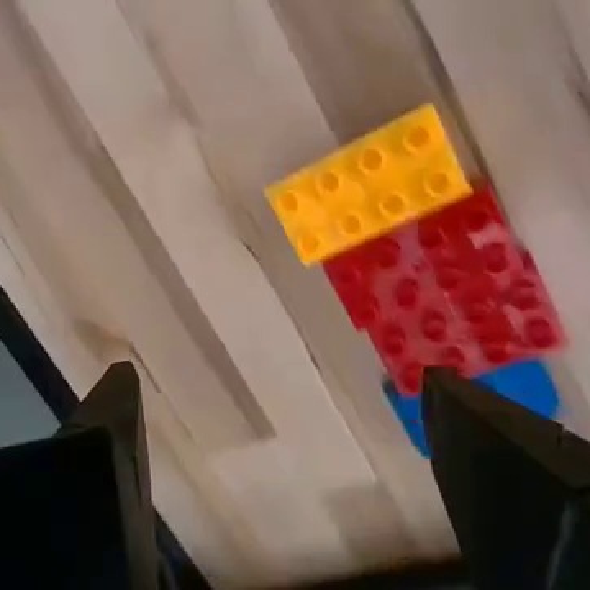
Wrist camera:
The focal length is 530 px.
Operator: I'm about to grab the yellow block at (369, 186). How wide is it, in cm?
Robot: approximately 3.3 cm
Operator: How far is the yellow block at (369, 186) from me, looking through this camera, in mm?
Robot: approximately 180 mm
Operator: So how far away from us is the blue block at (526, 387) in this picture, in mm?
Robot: approximately 203 mm
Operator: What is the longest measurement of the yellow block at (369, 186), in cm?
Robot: approximately 6.4 cm
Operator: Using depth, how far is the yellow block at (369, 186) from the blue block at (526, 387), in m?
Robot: approximately 0.098 m
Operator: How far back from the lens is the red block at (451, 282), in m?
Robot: approximately 0.187 m
